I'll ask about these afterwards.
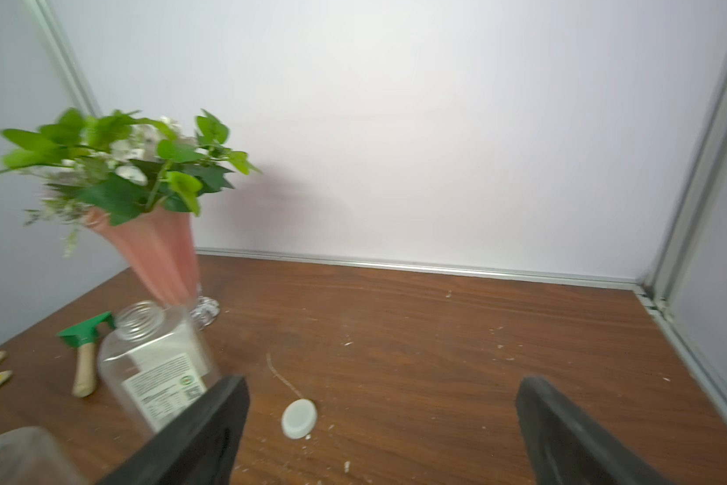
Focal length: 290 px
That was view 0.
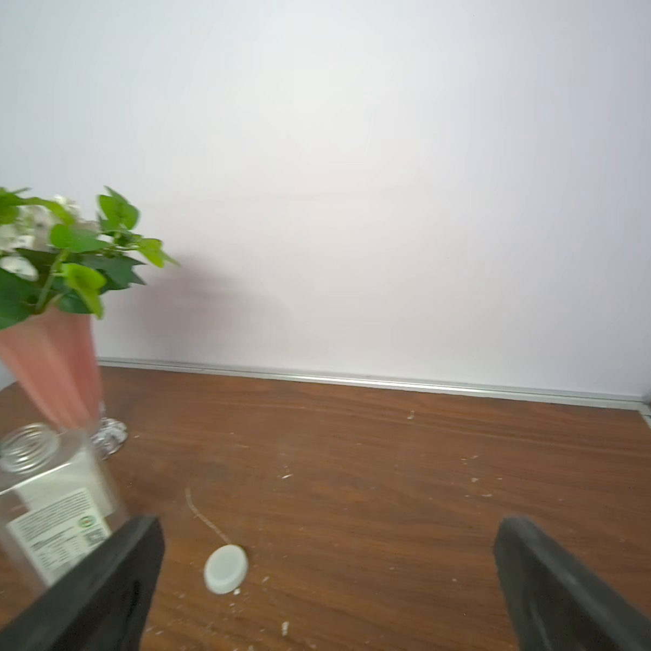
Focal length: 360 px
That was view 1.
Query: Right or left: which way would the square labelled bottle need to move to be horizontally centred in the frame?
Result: Right.
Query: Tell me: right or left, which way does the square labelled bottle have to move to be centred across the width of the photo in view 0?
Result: Right.
